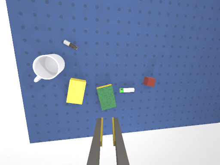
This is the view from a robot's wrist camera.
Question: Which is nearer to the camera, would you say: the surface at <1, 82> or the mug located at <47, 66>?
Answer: The mug located at <47, 66> is nearer the lens.

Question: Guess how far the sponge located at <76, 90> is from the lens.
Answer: Roughly 45.0 cm.

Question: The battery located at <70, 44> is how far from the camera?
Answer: 42.9 cm from the camera.

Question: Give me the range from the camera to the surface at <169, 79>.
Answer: 56.5 cm.

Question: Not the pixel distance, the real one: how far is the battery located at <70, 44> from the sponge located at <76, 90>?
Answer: Roughly 16.9 cm.

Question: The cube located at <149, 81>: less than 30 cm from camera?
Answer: nope

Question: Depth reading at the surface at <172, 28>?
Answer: Around 50.3 cm.

